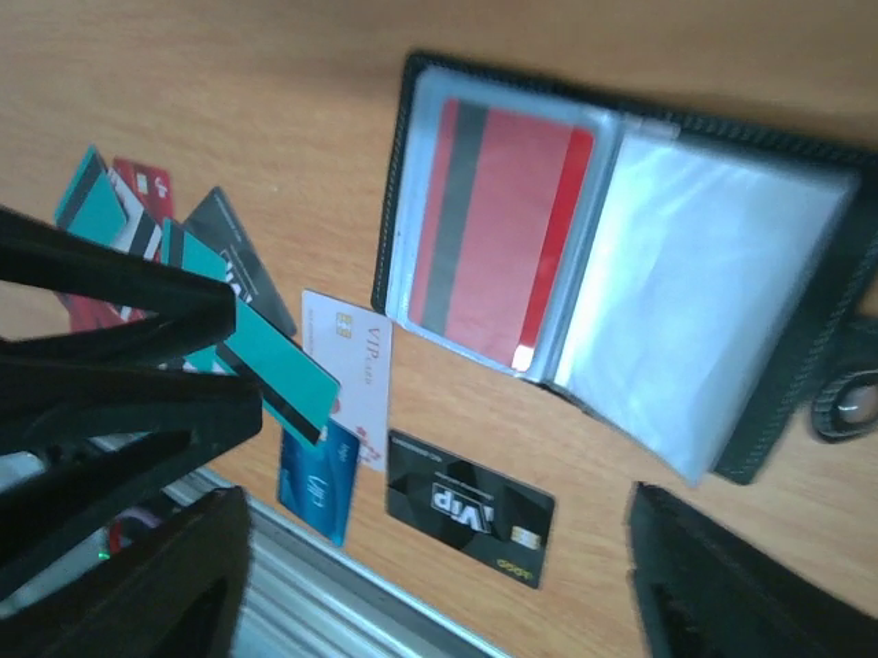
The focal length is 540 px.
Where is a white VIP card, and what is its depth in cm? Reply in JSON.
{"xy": [349, 339], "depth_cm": 25.4}
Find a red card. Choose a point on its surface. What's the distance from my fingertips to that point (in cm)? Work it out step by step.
Where the fingertips would meet: pixel (438, 516), depth ≈ 9.5 cm
Red card: pixel (508, 177), depth ≈ 17.6 cm
Ahead = object depth - fingertip depth = 17.6 - 9.5 = 8.1 cm
Right of the fingertips ≈ 2.3 cm
Down from the fingertips ≈ -8.2 cm
Distance = √(ahead² + right² + down²) = √(8.1² + 2.3² + (-8.2)²) = 11.8 cm
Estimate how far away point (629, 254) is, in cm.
16.5
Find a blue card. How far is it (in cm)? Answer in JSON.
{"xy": [316, 483], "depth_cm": 30.3}
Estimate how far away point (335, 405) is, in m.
0.275
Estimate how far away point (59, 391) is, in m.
0.090
